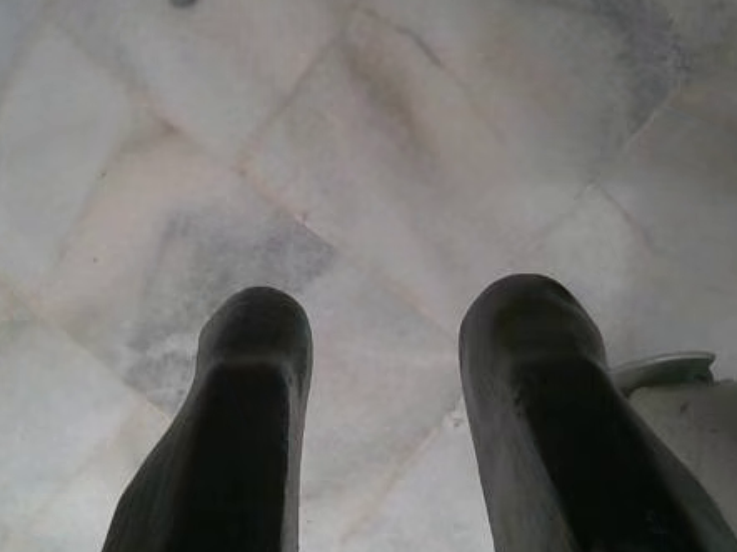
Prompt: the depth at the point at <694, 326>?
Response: 58.0cm.

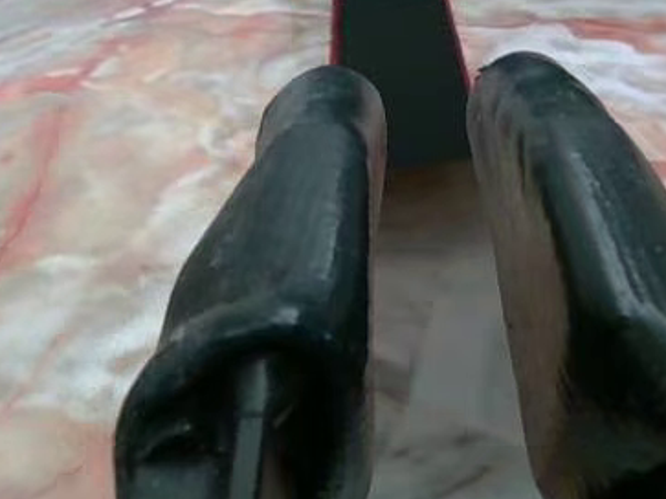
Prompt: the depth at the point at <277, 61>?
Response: 45.3cm.

